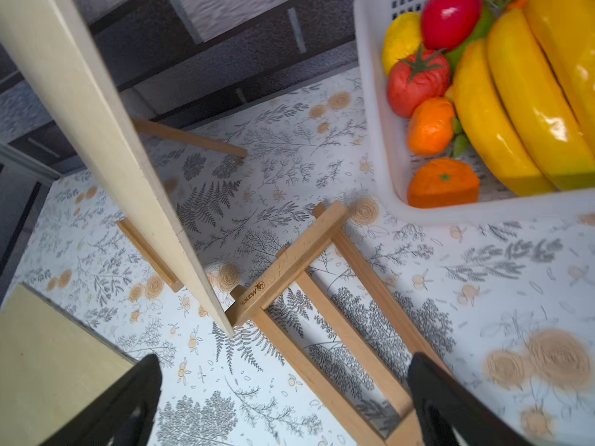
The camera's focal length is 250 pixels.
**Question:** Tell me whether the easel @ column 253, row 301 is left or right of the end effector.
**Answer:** left

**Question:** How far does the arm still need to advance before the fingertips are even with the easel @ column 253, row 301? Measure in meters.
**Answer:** 0.163 m

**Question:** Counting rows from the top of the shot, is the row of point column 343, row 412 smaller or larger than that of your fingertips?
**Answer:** larger

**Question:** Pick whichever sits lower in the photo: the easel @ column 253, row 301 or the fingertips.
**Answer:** the fingertips

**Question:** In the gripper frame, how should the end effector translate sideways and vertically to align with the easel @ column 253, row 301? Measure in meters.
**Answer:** left: 0.037 m, then down: 0.119 m

